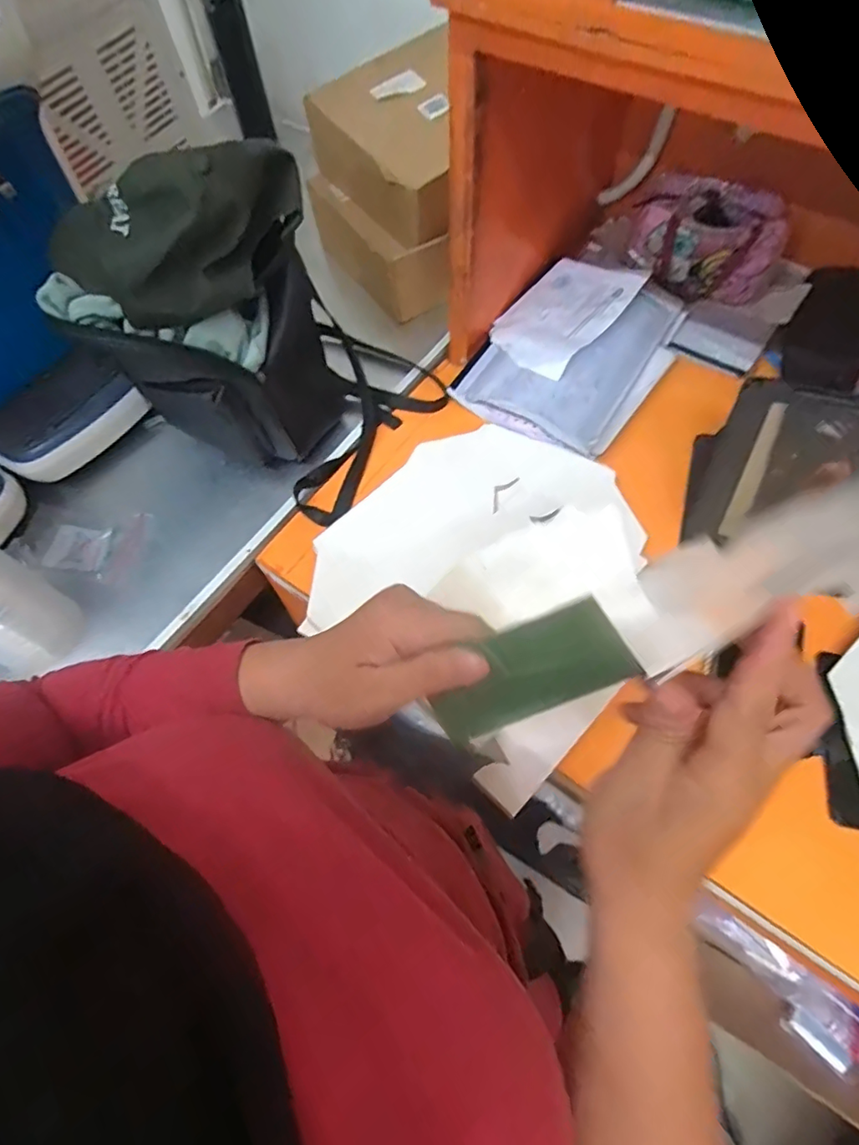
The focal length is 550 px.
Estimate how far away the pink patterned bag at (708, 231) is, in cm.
77.4
